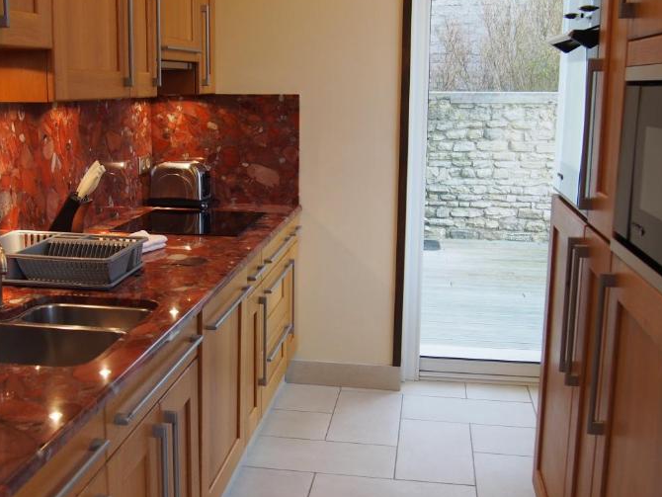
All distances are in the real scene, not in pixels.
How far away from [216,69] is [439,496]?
2163 millimetres

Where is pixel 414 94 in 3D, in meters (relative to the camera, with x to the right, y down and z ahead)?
(0.39, -0.72, 4.04)

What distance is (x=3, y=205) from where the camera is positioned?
262cm

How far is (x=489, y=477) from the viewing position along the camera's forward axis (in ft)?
10.9

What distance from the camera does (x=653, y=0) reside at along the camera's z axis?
1.64m

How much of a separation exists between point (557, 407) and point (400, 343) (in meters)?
1.62

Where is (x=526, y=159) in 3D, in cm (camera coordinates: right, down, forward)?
(93, -43, 421)

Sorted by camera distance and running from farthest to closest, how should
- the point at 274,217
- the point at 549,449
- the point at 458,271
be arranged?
the point at 458,271, the point at 274,217, the point at 549,449

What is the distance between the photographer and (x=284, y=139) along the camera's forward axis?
160 inches

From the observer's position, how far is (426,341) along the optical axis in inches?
177

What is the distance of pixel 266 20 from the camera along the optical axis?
156 inches

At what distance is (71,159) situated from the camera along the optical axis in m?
3.10

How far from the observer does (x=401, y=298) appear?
4128 millimetres

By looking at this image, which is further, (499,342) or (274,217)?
(499,342)

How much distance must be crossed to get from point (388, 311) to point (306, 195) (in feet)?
2.25

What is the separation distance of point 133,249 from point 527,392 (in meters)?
2.43

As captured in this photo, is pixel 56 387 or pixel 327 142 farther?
pixel 327 142

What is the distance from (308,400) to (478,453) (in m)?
0.86

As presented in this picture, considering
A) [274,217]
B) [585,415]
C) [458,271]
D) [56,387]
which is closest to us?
[56,387]

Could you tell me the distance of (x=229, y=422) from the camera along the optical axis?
9.48 feet

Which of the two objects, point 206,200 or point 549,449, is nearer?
point 549,449

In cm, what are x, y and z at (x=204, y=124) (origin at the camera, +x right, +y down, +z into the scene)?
(-61, -60, 408)

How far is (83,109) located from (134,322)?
4.26 ft
